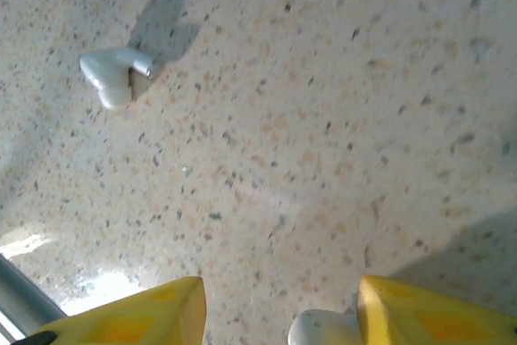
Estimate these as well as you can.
**Which word, left or right, makes 'the white earbud located at x=105, y=67 is not to the ___ of the gripper' false from the camera's view?**
left

**If you number the objects in this photo along a horizontal line so that the white earbud located at x=105, y=67 gets a larger number than the smooth white pod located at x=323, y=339, do you start counting from the left or right?**
right

**Reading the photo row by row from the bottom, which of the smooth white pod or the white earbud located at x=105, y=67 would you reach first?**
the smooth white pod

